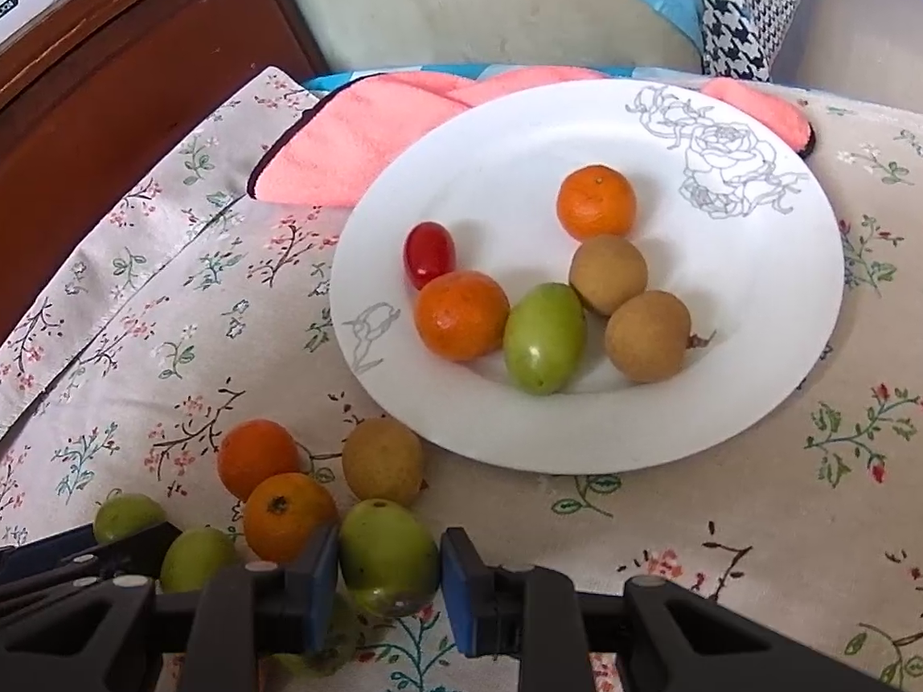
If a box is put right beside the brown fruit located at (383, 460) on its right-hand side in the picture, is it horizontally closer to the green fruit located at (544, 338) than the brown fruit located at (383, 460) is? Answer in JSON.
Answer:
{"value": "yes"}
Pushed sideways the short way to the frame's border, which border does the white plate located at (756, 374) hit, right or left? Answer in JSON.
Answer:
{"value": "right"}
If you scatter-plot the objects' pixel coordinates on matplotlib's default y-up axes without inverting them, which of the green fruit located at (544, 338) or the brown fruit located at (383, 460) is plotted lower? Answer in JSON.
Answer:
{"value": "the green fruit"}
